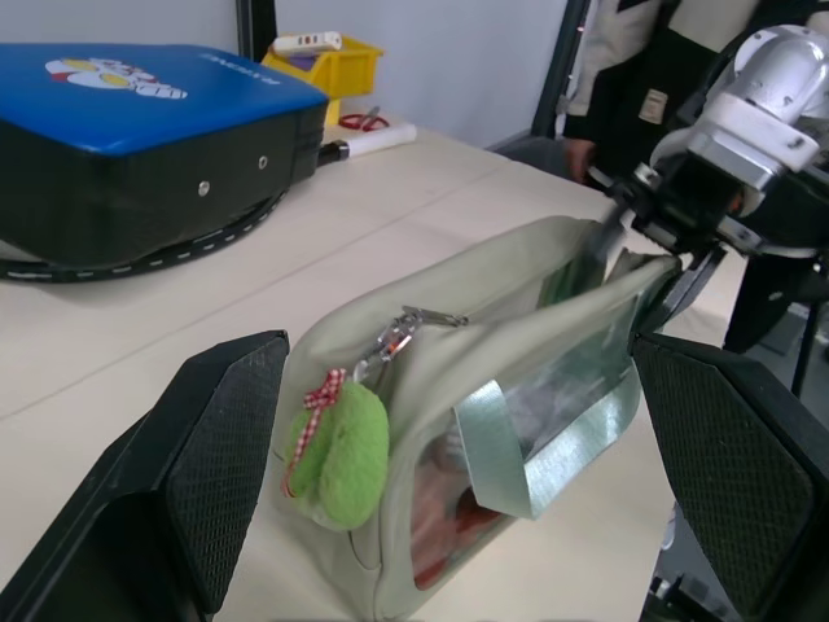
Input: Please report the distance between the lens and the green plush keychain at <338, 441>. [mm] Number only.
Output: 176
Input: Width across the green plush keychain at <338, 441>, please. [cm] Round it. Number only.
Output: 4
